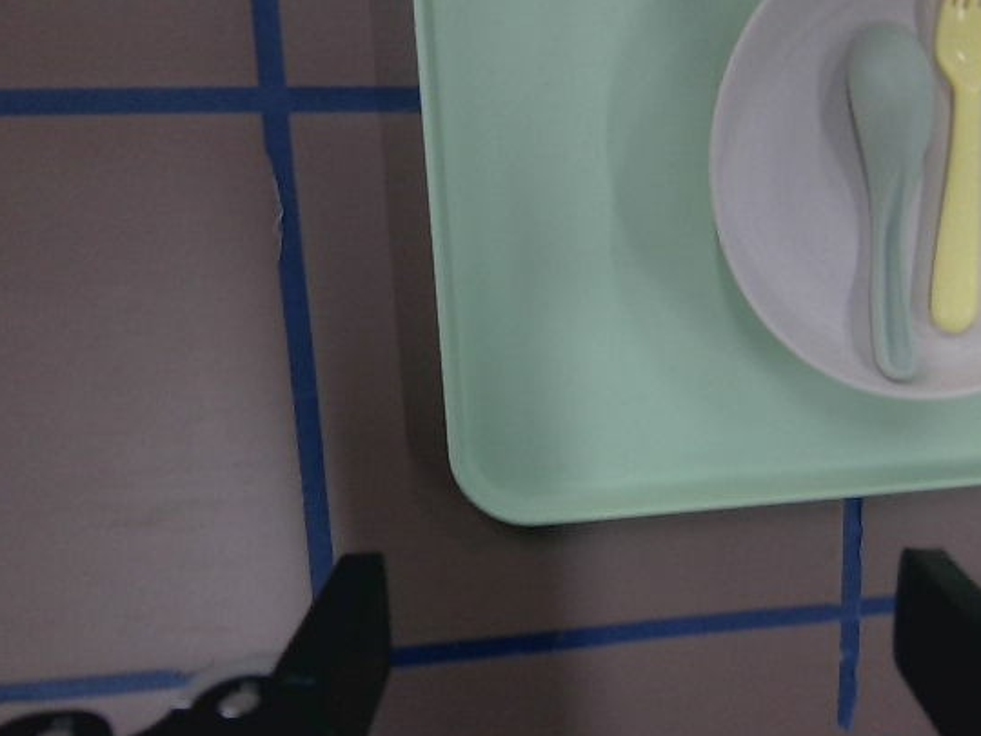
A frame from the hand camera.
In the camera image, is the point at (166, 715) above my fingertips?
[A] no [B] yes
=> [A] no
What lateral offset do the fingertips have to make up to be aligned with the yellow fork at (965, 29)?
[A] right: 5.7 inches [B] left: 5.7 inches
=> [A] right: 5.7 inches
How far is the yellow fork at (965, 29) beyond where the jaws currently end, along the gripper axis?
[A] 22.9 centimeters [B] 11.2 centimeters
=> [A] 22.9 centimeters
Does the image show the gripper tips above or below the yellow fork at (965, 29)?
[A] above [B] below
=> [B] below
